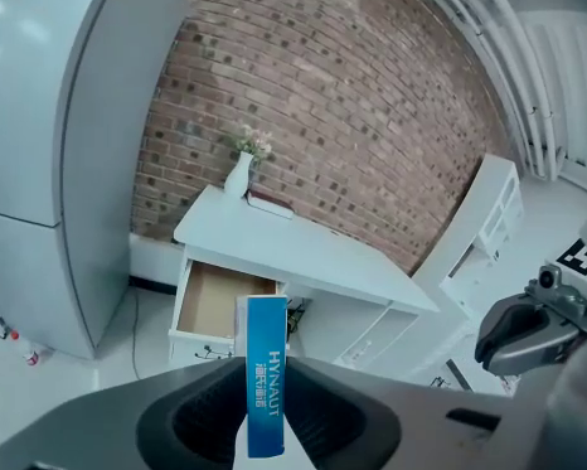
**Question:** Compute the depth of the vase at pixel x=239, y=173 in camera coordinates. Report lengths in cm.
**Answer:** 87.7

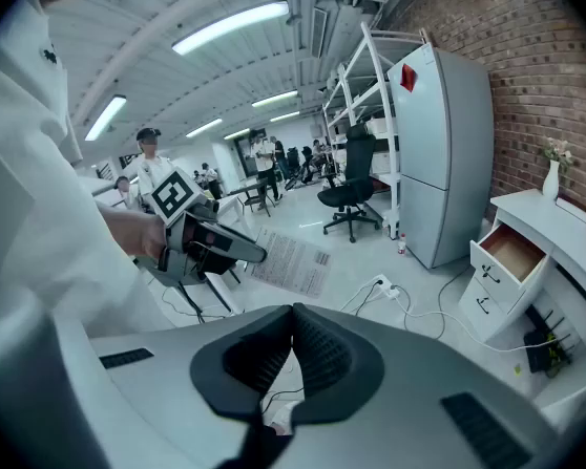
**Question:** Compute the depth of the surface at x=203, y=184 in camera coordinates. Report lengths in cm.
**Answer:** 382.5

